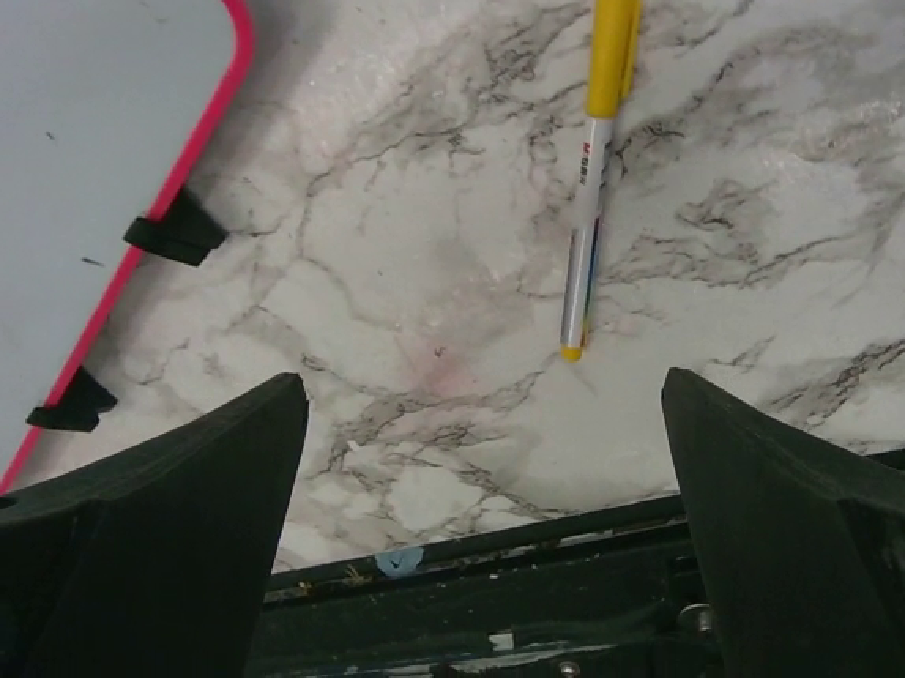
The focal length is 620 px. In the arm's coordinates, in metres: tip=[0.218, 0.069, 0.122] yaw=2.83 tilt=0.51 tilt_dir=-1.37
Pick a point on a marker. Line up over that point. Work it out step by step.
Marker: at (592, 191)
Where the gripper would land: (566, 238)
Offset right in the picture ≈ 0.010 m
Offset up in the picture ≈ 0.021 m
Picture right, in the arm's axes = (cos(yaw), sin(yaw)) = (cos(2.83), sin(2.83)) = (-0.952, 0.307)
Picture up, in the arm's axes = (-sin(yaw), cos(yaw)) = (-0.307, -0.952)
Move = offset right * picture right + offset up * picture up = 0.010 * (-0.952, 0.307) + 0.021 * (-0.307, -0.952) = (-0.016, -0.017) m
Target = tip + move = (0.218, 0.069) + (-0.016, -0.017) = (0.202, 0.052) m
Distance to move = sqrt((-0.016)^2 + (-0.017)^2) = 0.023 m
Lined up before moving (within 0.02 m)? 0.023 >= 0.02, so no
